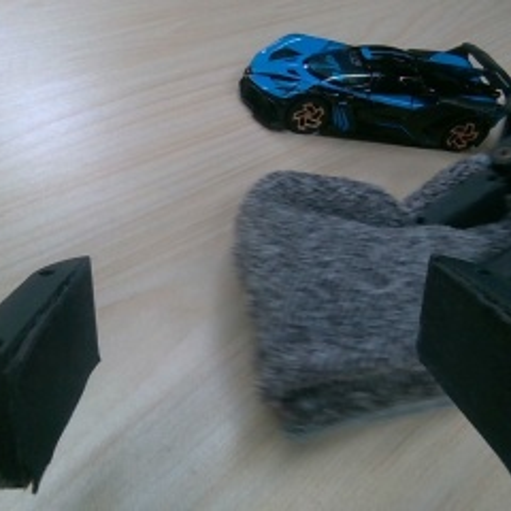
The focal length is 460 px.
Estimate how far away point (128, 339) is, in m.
0.16
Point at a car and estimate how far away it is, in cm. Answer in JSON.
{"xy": [420, 99], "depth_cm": 24.4}
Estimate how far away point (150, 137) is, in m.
0.23
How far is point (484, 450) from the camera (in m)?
0.15
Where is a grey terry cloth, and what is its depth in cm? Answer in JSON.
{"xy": [333, 250], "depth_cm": 16.3}
